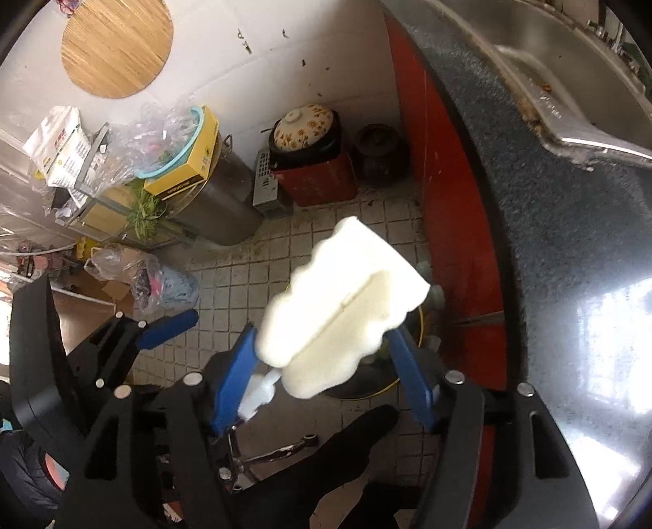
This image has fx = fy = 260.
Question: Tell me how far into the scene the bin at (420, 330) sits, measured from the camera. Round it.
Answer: 37 centimetres

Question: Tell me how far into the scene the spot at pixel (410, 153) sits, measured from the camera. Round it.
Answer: 85 centimetres

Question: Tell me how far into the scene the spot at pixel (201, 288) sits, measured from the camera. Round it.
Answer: 115 centimetres

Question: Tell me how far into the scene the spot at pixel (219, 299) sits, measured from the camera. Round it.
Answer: 110 centimetres

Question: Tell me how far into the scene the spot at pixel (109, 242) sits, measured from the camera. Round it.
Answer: 101 centimetres

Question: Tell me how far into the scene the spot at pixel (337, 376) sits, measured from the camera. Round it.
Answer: 10 centimetres

